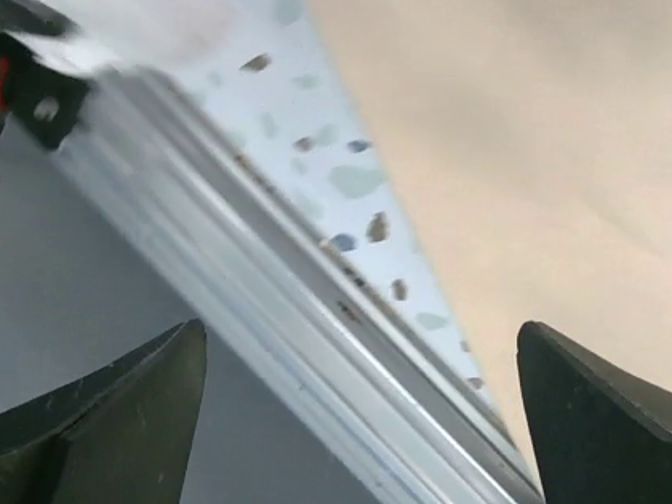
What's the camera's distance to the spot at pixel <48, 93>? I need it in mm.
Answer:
432 millimetres
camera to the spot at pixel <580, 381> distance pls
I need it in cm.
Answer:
10.4 centimetres
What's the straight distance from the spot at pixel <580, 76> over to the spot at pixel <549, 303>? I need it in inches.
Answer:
4.5 inches
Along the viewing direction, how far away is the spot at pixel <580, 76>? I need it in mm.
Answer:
270 millimetres
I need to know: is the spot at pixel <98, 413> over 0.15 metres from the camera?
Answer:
no
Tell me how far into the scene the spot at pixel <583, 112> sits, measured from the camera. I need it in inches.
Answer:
10.8 inches
